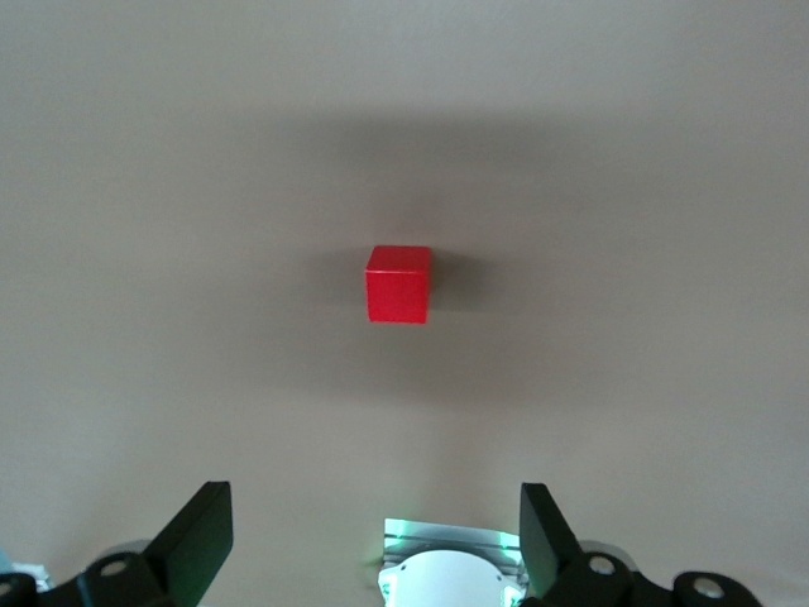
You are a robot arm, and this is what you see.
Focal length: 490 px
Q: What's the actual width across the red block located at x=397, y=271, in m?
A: Something like 0.049m.
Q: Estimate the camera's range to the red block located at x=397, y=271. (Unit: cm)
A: Estimated at 37.7cm.
